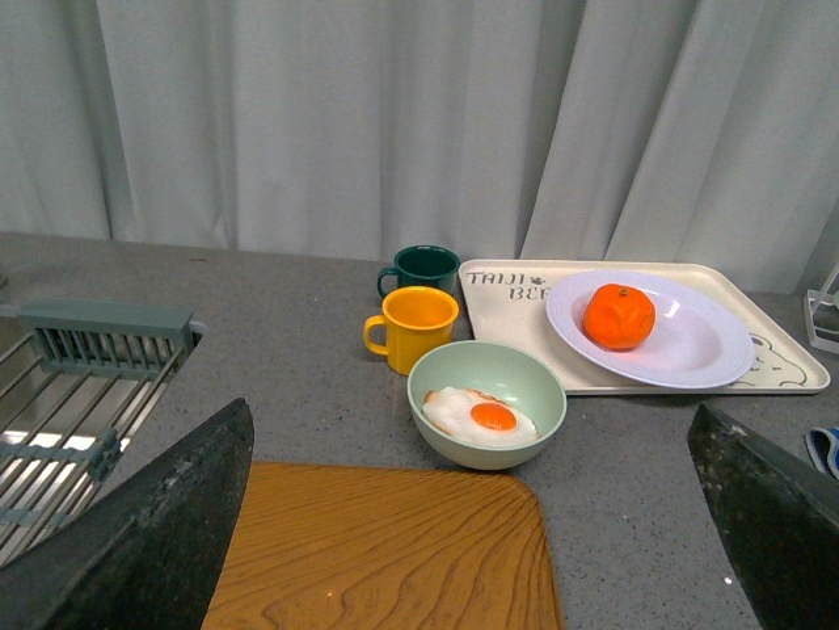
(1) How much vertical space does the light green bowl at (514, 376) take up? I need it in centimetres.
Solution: about 5.4 cm
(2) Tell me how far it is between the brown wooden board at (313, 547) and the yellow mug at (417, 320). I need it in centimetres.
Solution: about 26.5 cm
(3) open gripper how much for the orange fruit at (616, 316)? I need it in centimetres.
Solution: about 7.3 cm
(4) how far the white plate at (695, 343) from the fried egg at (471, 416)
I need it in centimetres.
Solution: about 32.9 cm
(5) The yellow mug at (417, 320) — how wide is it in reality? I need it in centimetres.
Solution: about 9.2 cm
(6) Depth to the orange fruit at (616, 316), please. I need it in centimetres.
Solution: about 56.8 cm
